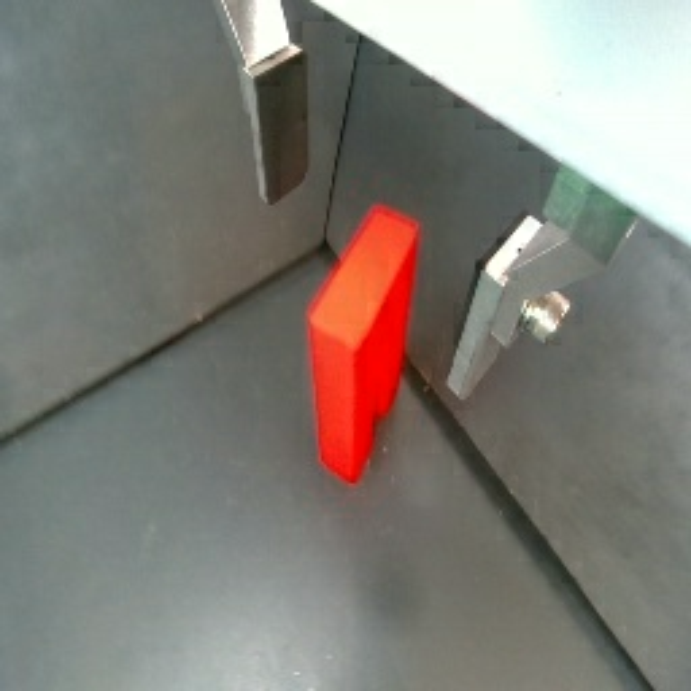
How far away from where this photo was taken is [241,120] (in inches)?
11.73

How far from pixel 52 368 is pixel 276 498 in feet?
0.514

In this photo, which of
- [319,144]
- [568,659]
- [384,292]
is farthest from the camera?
[319,144]

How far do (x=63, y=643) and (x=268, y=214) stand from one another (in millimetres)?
229

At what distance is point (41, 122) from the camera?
25.1 centimetres

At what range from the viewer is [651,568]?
0.193 m

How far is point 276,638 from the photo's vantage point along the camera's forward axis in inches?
8.29

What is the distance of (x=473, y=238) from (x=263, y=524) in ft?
0.582

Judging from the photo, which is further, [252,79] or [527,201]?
[527,201]

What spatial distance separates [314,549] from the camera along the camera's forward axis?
0.231m

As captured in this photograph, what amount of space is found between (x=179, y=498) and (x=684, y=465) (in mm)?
257

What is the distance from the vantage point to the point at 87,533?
0.775 feet

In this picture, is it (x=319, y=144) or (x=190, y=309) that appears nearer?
(x=190, y=309)

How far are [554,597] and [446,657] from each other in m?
0.062

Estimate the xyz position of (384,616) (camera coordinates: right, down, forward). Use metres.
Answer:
(0.024, 0.103, 0.214)

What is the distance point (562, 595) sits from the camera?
0.217 metres

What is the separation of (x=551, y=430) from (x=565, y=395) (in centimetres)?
1.5

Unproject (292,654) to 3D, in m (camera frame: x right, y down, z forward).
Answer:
(-0.022, 0.113, 0.207)

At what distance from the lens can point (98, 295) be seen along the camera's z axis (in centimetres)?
27.2

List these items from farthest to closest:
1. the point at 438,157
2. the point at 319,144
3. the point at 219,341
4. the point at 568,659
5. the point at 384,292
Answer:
the point at 319,144 → the point at 219,341 → the point at 438,157 → the point at 568,659 → the point at 384,292

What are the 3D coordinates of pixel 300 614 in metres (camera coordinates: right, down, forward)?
(-0.019, 0.102, 0.216)

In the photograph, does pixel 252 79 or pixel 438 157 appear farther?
pixel 438 157

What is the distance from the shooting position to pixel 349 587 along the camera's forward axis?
0.727ft
